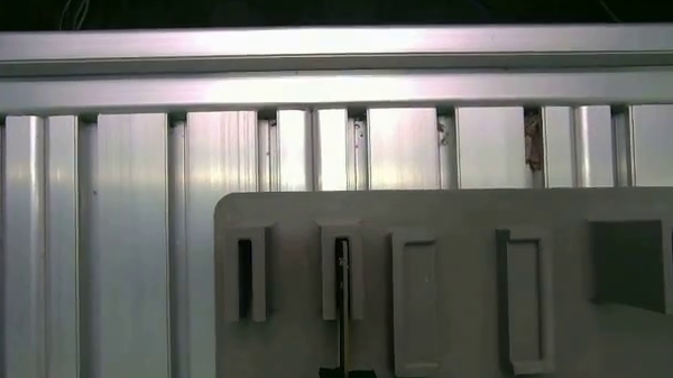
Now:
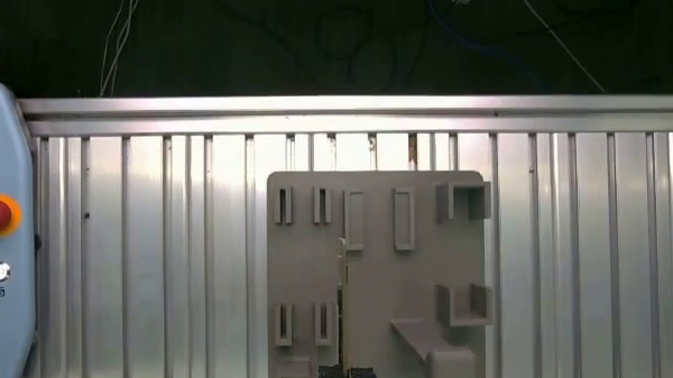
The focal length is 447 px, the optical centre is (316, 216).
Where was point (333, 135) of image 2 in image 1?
[361, 110]
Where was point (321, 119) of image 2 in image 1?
[334, 76]
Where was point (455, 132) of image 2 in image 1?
[623, 104]
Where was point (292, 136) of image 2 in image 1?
[271, 113]
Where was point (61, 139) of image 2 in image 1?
out of view
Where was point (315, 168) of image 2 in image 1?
[323, 184]
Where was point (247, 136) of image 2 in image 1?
[173, 114]
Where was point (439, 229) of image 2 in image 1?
[599, 317]
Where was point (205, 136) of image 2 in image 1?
[84, 115]
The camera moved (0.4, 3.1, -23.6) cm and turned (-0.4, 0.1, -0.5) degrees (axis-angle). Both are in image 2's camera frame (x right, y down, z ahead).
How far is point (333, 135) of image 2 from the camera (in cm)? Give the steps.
Same point in image 1: (361, 110)
Lens distortion: small
Without the rotation = (361, 110) rotated by (0.4, -0.1, 0.5) degrees = (361, 107)
Disparity in x = 361 − 333 = 28 px
Pixels from centre = 361 − 316 = 45 px
Depth = (focal length × move right − pixels from centre × move ahead) ÷ disparity = (447 × 0.4 − 45 × (-23.6)) ÷ 28 = (178.8 − (-1062)) ÷ 28 = 1240.8 ÷ 28 = 44.3 cm
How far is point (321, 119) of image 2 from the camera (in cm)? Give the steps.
Same point in image 1: (334, 76)
Lens distortion: small
Without the rotation = (334, 76) rotated by (0.4, -0.1, 0.5) degrees = (334, 73)
Disparity in y = 73 − 119 = -46 px
Pixels from centre = 73 − 216 = -143 px
Depth = (focal length × move down − pixels from centre × move ahead) ÷ disparity = (447 × 3.1 − (-143) × (-23.6)) ÷ (-46) = (1385.7 − 3374.8) ÷ (-46) = -1989.1 ÷ (-46) = 43.2 cm
